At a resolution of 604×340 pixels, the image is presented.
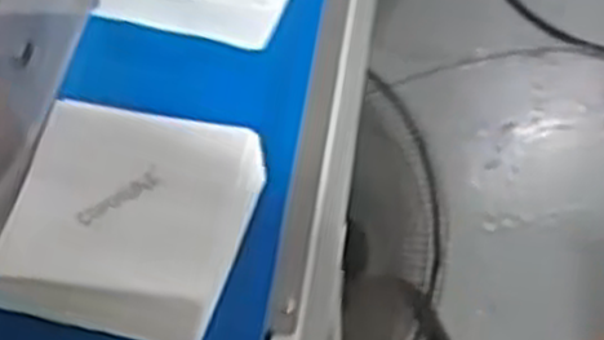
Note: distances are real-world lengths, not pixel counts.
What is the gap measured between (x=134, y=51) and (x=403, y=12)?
1177 mm

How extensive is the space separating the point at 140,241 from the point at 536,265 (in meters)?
1.18

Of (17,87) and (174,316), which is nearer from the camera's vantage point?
(174,316)

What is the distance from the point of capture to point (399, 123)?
1385mm

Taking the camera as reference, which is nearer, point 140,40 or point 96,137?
point 96,137

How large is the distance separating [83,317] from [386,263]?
3.280 feet

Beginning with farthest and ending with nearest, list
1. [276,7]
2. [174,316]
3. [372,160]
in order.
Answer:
[372,160] → [276,7] → [174,316]

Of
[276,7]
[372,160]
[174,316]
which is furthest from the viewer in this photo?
[372,160]

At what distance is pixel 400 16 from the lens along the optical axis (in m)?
1.82

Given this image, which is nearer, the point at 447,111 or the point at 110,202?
the point at 110,202

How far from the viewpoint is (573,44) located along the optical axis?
1868 mm

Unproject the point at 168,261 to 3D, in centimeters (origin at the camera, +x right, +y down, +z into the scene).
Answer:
(-6.8, 4.7, 53.5)

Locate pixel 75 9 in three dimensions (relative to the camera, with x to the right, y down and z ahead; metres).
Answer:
(-0.151, -0.107, 0.701)

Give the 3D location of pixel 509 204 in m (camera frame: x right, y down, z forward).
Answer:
(0.338, 0.057, 1.653)

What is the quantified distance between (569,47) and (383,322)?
697 millimetres

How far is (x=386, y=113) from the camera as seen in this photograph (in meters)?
1.36

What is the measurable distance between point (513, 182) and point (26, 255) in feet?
4.02

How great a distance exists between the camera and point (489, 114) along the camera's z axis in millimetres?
1713

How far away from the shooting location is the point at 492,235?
64.03 inches

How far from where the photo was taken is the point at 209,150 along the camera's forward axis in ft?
1.89

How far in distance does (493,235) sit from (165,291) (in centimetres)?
116.0

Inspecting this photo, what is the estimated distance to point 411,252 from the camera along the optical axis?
5.014 ft

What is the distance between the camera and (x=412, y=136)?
140.9 cm
